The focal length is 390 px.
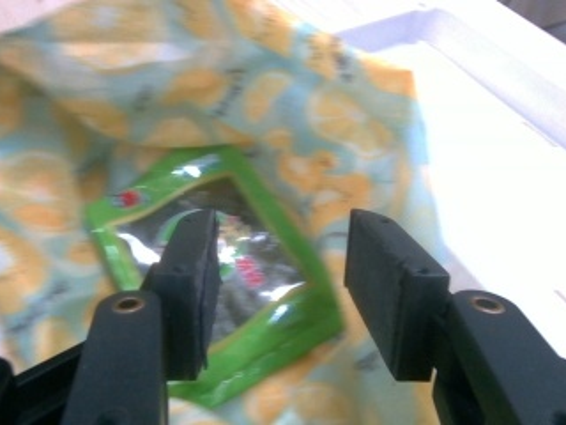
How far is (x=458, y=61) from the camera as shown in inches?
15.34

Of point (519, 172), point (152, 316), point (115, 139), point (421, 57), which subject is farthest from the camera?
point (421, 57)

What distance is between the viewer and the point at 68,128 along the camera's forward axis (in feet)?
0.71

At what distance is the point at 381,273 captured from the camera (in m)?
0.08

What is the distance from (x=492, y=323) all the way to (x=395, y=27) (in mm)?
381

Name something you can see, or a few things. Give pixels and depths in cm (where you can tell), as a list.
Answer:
- packet (227,266)
- cloth (140,98): 21.9 cm

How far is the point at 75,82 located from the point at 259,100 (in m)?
0.10

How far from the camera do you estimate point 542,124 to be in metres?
0.35

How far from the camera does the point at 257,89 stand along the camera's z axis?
21.9cm

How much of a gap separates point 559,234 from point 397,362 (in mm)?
277

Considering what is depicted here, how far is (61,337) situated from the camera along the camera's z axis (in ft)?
0.61

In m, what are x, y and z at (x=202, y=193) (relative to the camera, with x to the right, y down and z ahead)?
(-0.052, -0.012, 0.244)

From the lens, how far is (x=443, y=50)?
0.40 meters

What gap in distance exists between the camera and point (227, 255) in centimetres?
22.3

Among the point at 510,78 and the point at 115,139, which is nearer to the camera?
the point at 115,139

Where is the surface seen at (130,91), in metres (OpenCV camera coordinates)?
(-0.088, -0.070, 0.213)

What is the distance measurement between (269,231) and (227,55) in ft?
0.34
